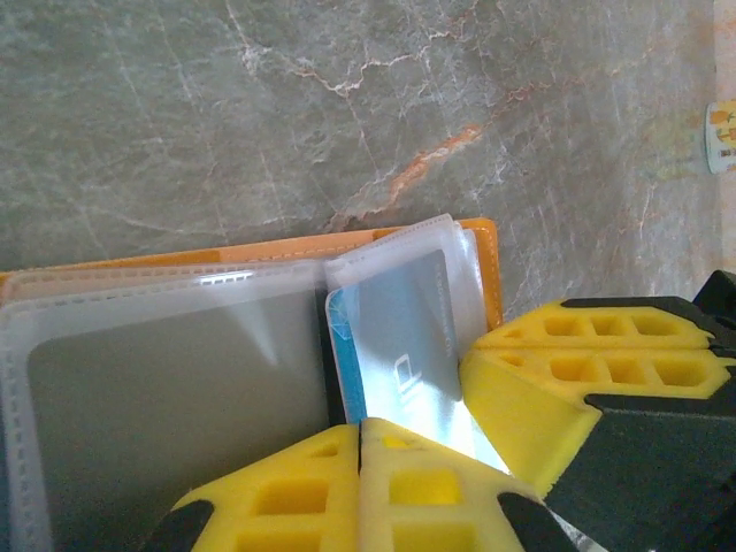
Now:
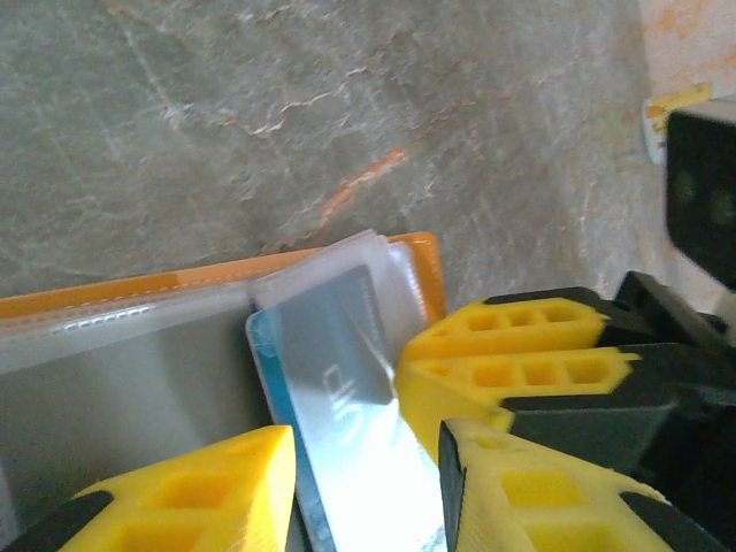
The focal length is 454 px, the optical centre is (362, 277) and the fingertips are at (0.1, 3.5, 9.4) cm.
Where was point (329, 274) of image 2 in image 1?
[407, 256]
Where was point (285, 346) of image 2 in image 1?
[361, 329]
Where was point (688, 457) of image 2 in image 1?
out of view
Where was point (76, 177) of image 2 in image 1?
[144, 115]
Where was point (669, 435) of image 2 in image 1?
out of view
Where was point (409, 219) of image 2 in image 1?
[479, 203]
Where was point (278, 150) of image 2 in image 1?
[355, 111]
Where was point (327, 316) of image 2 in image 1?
[402, 301]
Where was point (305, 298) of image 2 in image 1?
[384, 279]
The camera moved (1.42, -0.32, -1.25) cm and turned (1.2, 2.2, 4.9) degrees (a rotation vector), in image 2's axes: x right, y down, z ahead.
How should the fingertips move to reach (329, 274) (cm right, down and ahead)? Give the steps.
Same point in image 1: (407, 256)
Lens distortion: small
Corrected for the turn = (407, 256) rotated by (-1.2, -2.2, -4.9) degrees = (388, 263)
Parallax in x = 388 − 329 = 59 px
Pixels from centre = 388 − 362 = 26 px
Depth = (focal length × move right − pixels from centre × move ahead) ÷ parallax = (454 × 1.42 − 26 × (-1.25)) ÷ 59 = (644.68 − (-32.5)) ÷ 59 = 677.18 ÷ 59 = 11.5 cm
Right of the camera = (x − centre x) × depth ÷ focal length = (329 − 362) × 11.5 ÷ 454 = -0.8 cm
Down from the camera = (y − centre y) × depth ÷ focal length = (274 − 277) × 11.5 ÷ 454 = -0.1 cm
Offset = (right, down, depth) − fingertips = (-0.8, -0.1, 11.5) − (0.1, 3.5, 9.4) = (-0.9, -3.6, 2.1) cm
If I closed now, would that point be between the fingertips? no
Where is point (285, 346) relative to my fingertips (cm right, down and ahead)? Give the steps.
Same point in image 1: (361, 329)
Lens distortion: small
Corrected for the turn = (361, 329) rotated by (-1.2, -2.2, -4.9) degrees = (348, 339)
Parallax in x = 348 − 285 = 63 px
Pixels from centre = 348 − 362 = -14 px
Depth = (focal length × move right − pixels from centre × move ahead) ÷ parallax = (454 × 1.42 − (-14) × (-1.25)) ÷ 63 = (644.68 − 17.5) ÷ 63 = 627.18 ÷ 63 = 10.0 cm
Right of the camera = (x − centre x) × depth ÷ focal length = (285 − 362) × 10.0 ÷ 454 = -1.7 cm
Down from the camera = (y − centre y) × depth ÷ focal length = (346 − 277) × 10.0 ÷ 454 = 1.5 cm
Offset = (right, down, depth) − fingertips = (-1.7, 1.5, 10.0) − (0.1, 3.5, 9.4) = (-1.8, -2.0, 0.6) cm
If I closed now, would that point be between the fingertips? maybe
